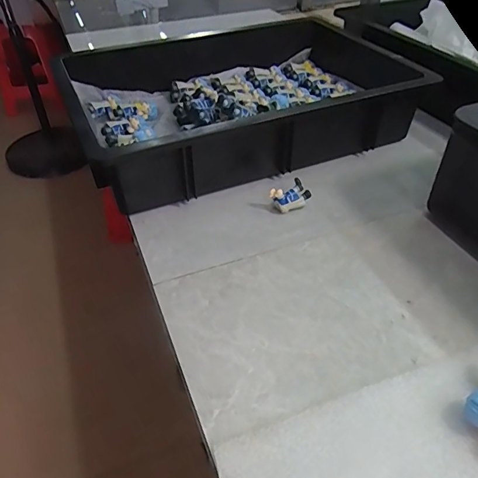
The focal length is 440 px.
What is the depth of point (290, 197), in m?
0.488
